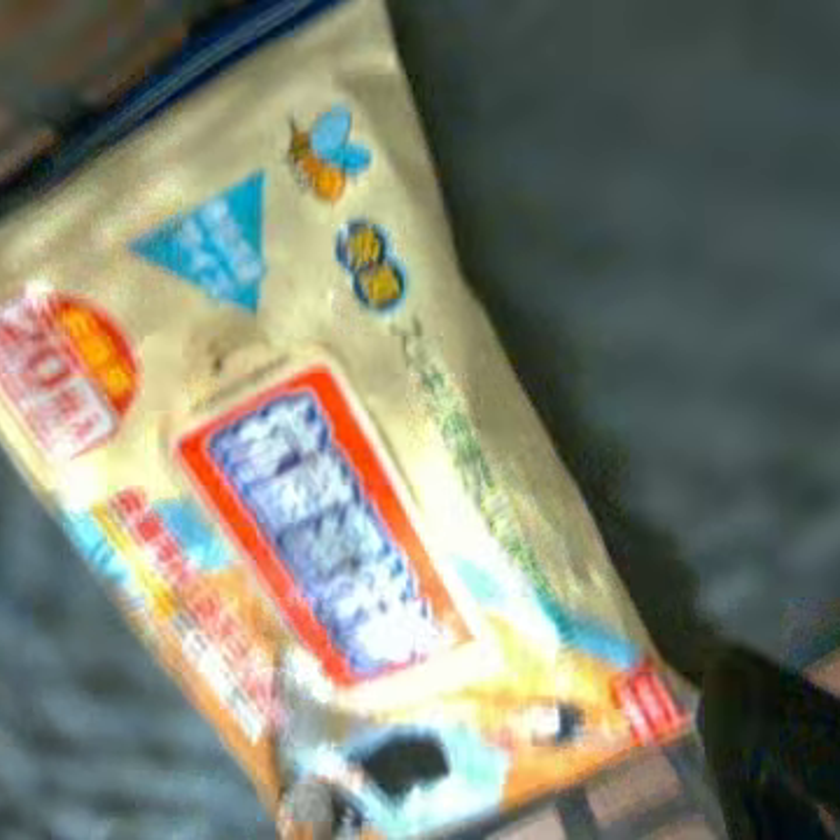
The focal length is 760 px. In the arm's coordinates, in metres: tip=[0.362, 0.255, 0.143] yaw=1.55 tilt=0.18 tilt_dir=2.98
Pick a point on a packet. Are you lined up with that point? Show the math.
Packet: at (215, 337)
Where the gripper would land: (321, 462)
Offset right in the picture: about -0.024 m
Offset up in the picture: about 0.030 m
Picture right, in the arm's axes = (cos(yaw), sin(yaw)) = (cos(1.55), sin(1.55)) = (0.021, 1.000)
Picture up, in the arm's axes = (-sin(yaw), cos(yaw)) = (-1.000, 0.021)
Move = offset right * picture right + offset up * picture up = -0.024 * (0.021, 1.000) + 0.030 * (-1.000, 0.021) = (-0.031, -0.023) m
Goal = tip + move = (0.362, 0.255) + (-0.031, -0.023) = (0.331, 0.232) m
Length of the move = sqrt((-0.031)^2 + (-0.023)^2) = 0.039 m
Lined up (within 0.02 m)? 0.039 >= 0.02, so no
